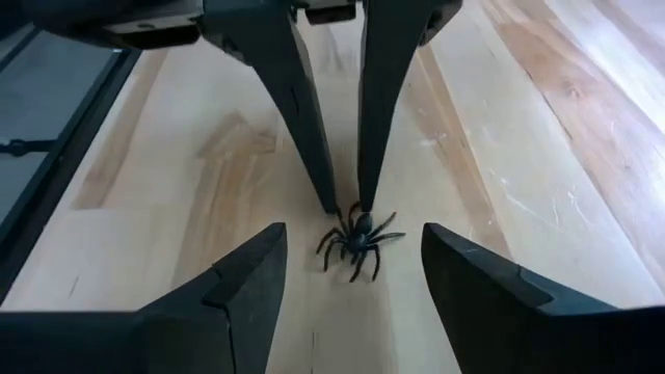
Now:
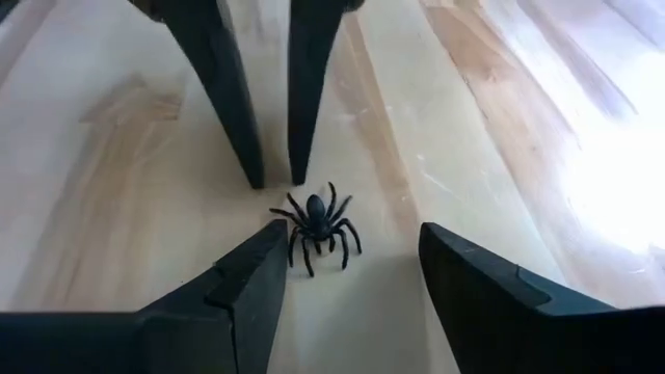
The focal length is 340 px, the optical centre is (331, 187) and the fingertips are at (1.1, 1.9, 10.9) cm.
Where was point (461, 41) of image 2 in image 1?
[538, 56]
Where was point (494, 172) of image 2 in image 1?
[583, 195]
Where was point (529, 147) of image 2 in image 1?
[621, 166]
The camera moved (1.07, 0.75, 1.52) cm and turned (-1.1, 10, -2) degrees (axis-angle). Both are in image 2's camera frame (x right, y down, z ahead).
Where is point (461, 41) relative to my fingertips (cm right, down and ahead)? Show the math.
In image 1: (538, 56)
Lens distortion: small
Corrected for the turn = (538, 56) rotated by (1.1, -10, 2) degrees = (469, 66)
Shift in y = 66 − 41 = 25 px
Pixels from centre = 66 − 187 = -121 px
Depth = (focal length × move down − pixels from centre × move ahead) ÷ shift = (340 × 0.75 − (-121) × 1.52) ÷ 25 = (255 − (-183.92)) ÷ 25 = 438.92 ÷ 25 = 17.6 cm
Right of the camera ≈ 6.8 cm
Down from the camera ≈ -7.7 cm
From the fingertips = (right, down, depth) − fingertips = (6.8, -7.7, 17.6) − (1.1, 1.9, 10.9) = (5.7, -9.6, 6.7) cm
Is that point where the fingertips would close? no
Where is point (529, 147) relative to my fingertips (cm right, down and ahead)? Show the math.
In image 1: (621, 166)
Lens distortion: small
Corrected for the turn = (621, 166) rotated by (1.1, -10, 2) degrees = (532, 170)
Shift in y = 170 − 147 = 23 px
Pixels from centre = 170 − 187 = -17 px
Depth = (focal length × move down − pixels from centre × move ahead) ÷ shift = (340 × 0.75 − (-17) × 1.52) ÷ 23 = (255 − (-25.84)) ÷ 23 = 280.84 ÷ 23 = 12.2 cm
Right of the camera = (x − centre x) × depth ÷ focal length = (529 − 331) × 12.2 ÷ 340 = 7.1 cm
Down from the camera = (y − centre y) × depth ÷ focal length = (147 − 187) × 12.2 ÷ 340 = -1.4 cm
From the fingertips = (right, down, depth) − fingertips = (7.1, -1.4, 12.2) − (1.1, 1.9, 10.9) = (6.0, -3.3, 1.3) cm
Is that point where the fingertips would close? no
